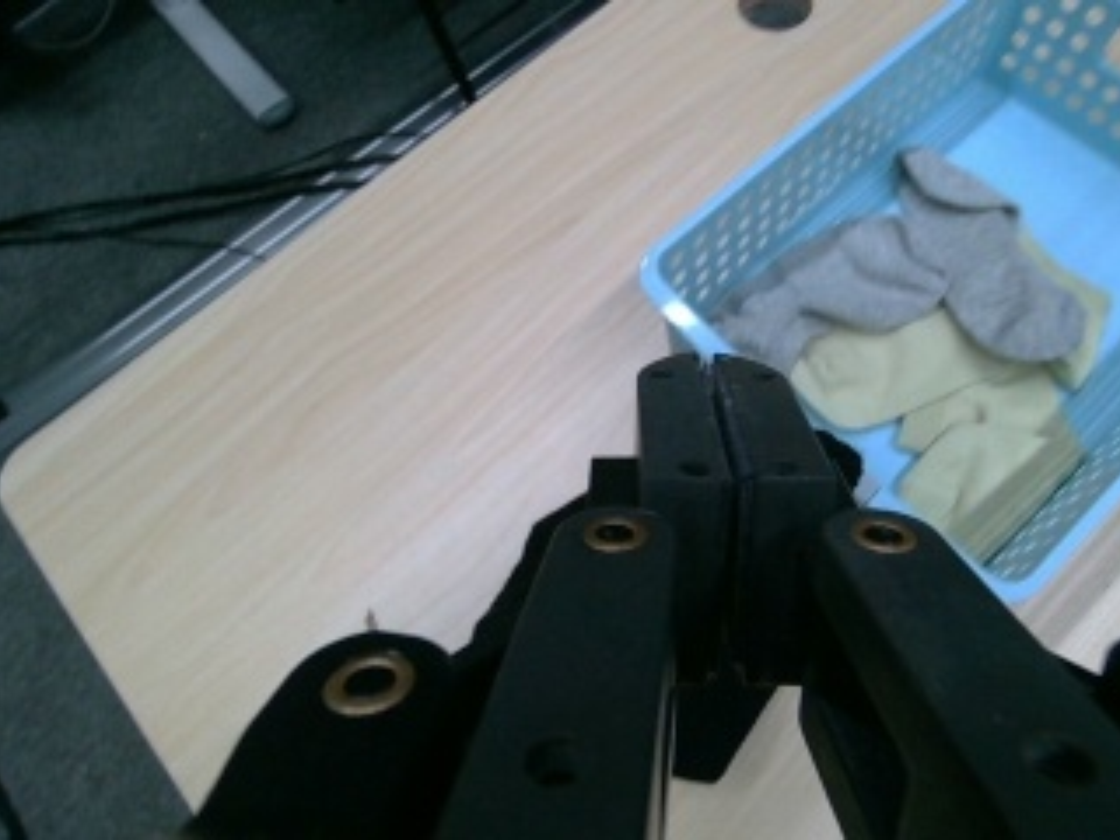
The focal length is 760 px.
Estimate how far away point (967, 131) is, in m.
0.46
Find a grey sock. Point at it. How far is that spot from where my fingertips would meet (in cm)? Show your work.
Where the fingertips would meet: at (722, 433), depth ~ 11.2 cm
Grey sock: at (1013, 306), depth ~ 38.7 cm
Forward = object depth - fingertip depth = 38.7 - 11.2 = 27.5 cm
Right of the fingertips ~ 17.3 cm
Down from the fingertips ~ -6.0 cm
Straight-line distance = sqrt(forward**2 + right**2 + down**2) = sqrt(27.5**2 + 17.3**2 + (-6.0)**2) = 33.0 cm
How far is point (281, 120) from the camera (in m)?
1.32
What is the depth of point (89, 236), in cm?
126.9
